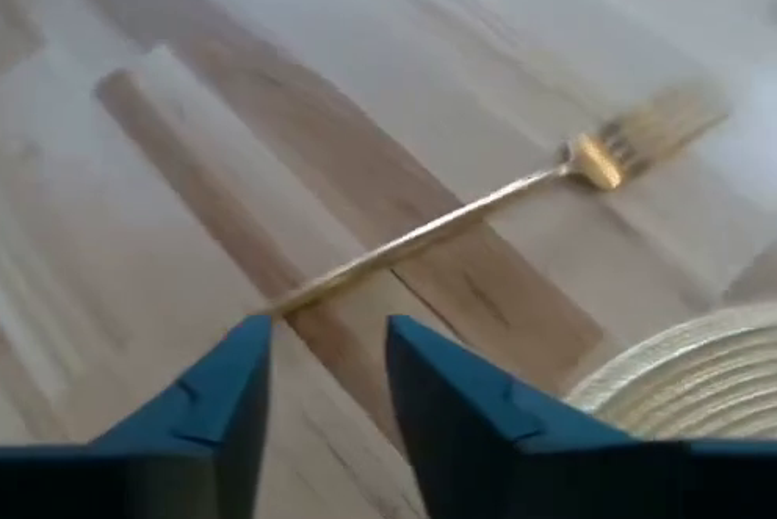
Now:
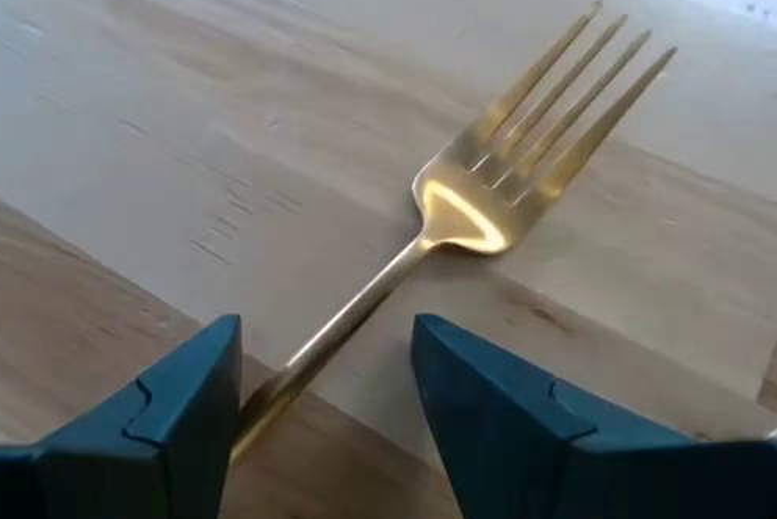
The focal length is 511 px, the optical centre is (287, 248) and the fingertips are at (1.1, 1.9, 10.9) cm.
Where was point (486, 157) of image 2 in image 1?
[614, 140]
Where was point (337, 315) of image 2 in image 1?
[497, 194]
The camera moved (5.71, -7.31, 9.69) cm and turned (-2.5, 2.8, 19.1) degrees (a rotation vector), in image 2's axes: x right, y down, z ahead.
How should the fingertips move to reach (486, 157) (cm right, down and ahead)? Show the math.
Same point in image 1: (614, 140)
Lens distortion: small
Corrected for the turn = (614, 140) rotated by (2.5, -2.8, -19.1) degrees = (529, 24)
Shift in y = 24 - 157 = -133 px
Pixels from centre = 24 - 248 = -224 px
Depth = (focal length * move down - pixels from centre * move ahead) / shift = (511 * (-7.31) - (-224) * 9.69) / (-133) = (-3735.41 - (-2170.56)) / (-133) = -1564.85 / (-133) = 11.8 cm
Right of the camera = (x - centre x) * depth / focal length = (486 - 287) * 11.8 / 511 = 4.6 cm
Down from the camera = (y - centre y) * depth / focal length = (157 - 248) * 11.8 / 511 = -2.1 cm
Offset = (right, down, depth) - fingertips = (4.6, -2.1, 11.8) - (1.1, 1.9, 10.9) = (3.5, -4.0, 0.9) cm
Between the fingers? no
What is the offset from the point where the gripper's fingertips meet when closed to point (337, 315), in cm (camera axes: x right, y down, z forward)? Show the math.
Same point in image 1: (497, 194)
Lens distortion: small
Corrected for the turn = (497, 194) rotated by (2.5, -2.8, -19.1) degrees = (438, 112)
Shift in y = 112 - 315 = -203 px
Pixels from centre = 112 - 248 = -136 px
Depth = (focal length * move down - pixels from centre * move ahead) / shift = (511 * (-7.31) - (-136) * 9.69) / (-203) = (-3735.41 - (-1317.84)) / (-203) = -2417.57 / (-203) = 11.9 cm
Right of the camera = (x - centre x) * depth / focal length = (337 - 287) * 11.9 / 511 = 1.2 cm
Down from the camera = (y - centre y) * depth / focal length = (315 - 248) * 11.9 / 511 = 1.6 cm
Offset = (right, down, depth) - fingertips = (1.2, 1.6, 11.9) - (1.1, 1.9, 10.9) = (0.1, -0.3, 1.0) cm
Between the fingers? maybe
